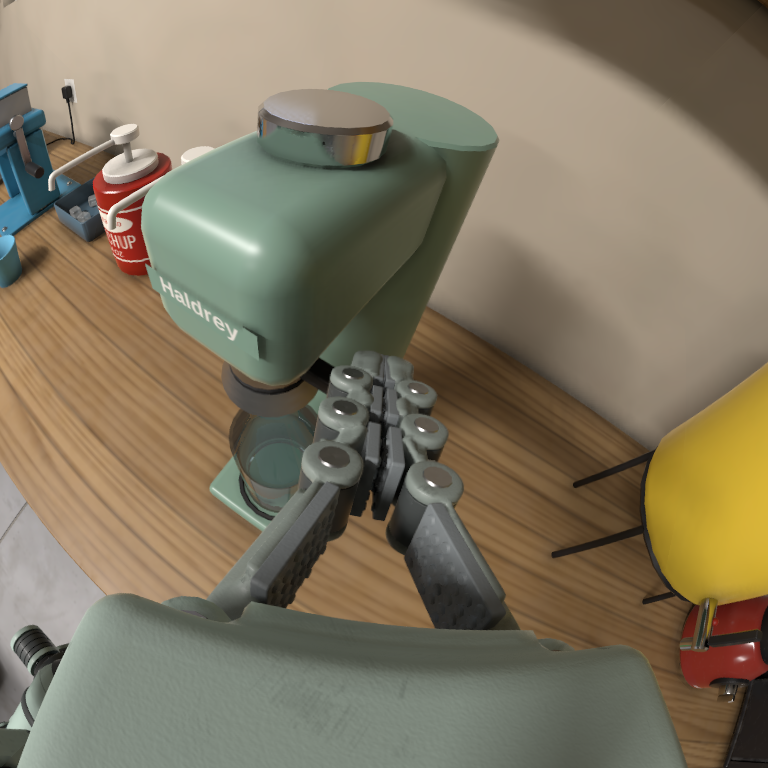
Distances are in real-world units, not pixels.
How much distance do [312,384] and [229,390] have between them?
52mm

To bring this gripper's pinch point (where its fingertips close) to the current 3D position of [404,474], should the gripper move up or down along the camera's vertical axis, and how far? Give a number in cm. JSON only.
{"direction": "down", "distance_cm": 2.1}

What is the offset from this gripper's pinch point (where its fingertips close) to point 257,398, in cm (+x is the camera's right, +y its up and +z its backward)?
(-6.6, -0.3, -5.1)

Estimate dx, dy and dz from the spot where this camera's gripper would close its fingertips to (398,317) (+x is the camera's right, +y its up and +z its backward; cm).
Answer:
(1.2, 5.1, -11.3)

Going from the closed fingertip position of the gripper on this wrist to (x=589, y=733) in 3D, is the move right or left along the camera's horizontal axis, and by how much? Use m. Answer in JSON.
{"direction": "right", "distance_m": 0.027}

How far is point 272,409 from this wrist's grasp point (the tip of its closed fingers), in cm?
8.2

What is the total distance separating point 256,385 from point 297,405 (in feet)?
0.096

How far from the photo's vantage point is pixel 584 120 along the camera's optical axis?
31.1 centimetres

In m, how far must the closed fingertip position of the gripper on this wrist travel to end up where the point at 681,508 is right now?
0.323

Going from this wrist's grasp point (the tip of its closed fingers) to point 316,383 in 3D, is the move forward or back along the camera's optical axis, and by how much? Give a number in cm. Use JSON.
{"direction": "forward", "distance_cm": 4.4}

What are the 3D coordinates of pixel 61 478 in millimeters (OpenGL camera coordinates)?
(-408, -120, -357)

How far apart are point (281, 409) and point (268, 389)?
18 millimetres

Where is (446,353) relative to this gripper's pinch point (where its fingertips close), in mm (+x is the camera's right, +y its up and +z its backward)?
(99, 52, -437)

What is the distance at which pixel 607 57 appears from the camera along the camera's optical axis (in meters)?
0.244

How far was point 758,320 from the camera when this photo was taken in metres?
0.329

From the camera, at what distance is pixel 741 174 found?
0.241 metres

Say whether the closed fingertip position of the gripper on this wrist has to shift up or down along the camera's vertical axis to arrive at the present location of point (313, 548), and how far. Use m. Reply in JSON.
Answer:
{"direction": "down", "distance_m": 0.031}

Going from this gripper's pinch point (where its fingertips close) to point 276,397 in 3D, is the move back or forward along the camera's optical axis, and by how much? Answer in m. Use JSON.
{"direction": "forward", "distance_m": 0.052}

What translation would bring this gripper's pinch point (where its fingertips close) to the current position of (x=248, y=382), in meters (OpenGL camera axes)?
(-0.068, 0.006, -0.042)

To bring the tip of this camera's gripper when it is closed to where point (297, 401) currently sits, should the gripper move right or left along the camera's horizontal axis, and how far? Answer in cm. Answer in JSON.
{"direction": "left", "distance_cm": 4.6}
